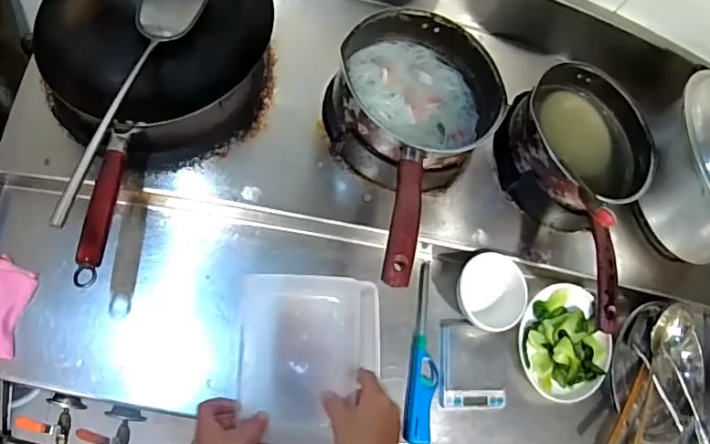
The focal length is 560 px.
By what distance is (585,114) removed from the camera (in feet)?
2.82

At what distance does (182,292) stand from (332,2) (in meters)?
0.55

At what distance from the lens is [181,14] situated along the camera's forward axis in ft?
2.64

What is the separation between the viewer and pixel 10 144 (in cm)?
71.7

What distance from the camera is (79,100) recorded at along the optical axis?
2.178ft

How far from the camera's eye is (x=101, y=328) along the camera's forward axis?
71.2cm

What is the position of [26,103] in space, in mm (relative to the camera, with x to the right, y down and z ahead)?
(-483, -193, 730)

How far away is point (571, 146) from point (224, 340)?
2.014ft

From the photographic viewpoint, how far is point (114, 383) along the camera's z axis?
2.317ft

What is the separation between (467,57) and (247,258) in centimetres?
45.6

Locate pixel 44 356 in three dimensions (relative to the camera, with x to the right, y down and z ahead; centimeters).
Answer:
(-42.9, 18.1, 67.9)

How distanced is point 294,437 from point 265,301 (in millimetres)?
805

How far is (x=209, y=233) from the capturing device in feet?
2.51

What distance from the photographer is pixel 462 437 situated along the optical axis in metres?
0.79

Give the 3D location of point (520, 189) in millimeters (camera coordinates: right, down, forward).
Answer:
(254, -53, 834)

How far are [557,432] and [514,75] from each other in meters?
0.63

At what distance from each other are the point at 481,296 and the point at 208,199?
0.41 metres

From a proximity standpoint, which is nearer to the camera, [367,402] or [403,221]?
[367,402]

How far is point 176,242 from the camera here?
0.75 m
